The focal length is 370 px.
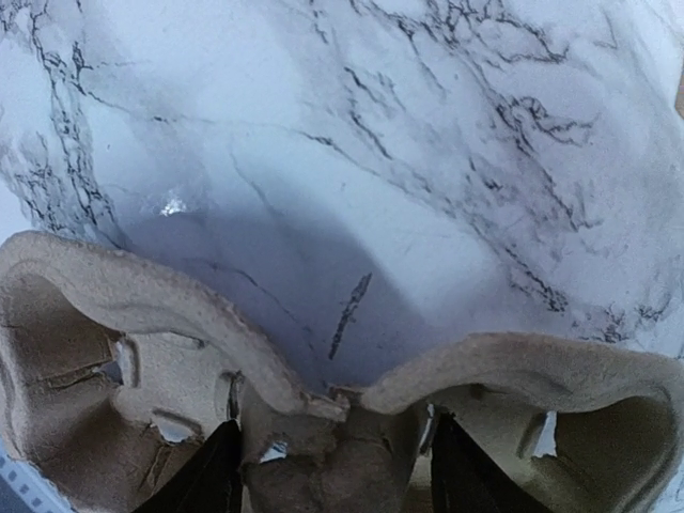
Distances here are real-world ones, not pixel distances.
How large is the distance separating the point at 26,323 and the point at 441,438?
0.402 ft

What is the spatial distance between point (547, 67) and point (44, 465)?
21.4cm

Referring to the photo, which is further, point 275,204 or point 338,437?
point 275,204

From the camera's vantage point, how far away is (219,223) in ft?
0.348

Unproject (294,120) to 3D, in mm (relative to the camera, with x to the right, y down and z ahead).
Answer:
(-11, -38, 101)

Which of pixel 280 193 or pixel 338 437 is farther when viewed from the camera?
pixel 280 193

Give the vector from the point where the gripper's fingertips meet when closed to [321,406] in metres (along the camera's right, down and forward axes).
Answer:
(-0.004, -0.016, -0.012)

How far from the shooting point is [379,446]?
8.0 centimetres

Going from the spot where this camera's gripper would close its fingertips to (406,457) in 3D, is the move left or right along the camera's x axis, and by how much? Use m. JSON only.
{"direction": "right", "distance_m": 0.018}

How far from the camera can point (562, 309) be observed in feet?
0.344

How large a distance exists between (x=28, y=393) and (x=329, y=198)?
4.46 inches

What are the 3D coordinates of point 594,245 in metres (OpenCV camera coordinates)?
(0.087, -0.003, 0.101)

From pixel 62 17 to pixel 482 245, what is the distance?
177mm

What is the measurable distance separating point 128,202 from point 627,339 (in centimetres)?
18.3

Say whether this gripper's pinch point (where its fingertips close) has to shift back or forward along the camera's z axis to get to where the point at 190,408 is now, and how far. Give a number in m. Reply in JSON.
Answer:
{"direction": "forward", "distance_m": 0.019}

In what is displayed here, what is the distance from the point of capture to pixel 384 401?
7.2 centimetres

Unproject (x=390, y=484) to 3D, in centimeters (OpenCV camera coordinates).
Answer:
(1.4, 5.6, 7.6)

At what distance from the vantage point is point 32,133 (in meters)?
0.105

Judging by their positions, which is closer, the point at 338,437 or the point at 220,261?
the point at 338,437

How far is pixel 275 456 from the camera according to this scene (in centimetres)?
7.9

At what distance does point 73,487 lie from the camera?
0.284 feet

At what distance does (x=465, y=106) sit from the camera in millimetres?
97

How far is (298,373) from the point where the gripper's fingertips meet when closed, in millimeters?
26

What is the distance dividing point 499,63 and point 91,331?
156mm

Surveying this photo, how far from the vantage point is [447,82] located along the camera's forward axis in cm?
9.7
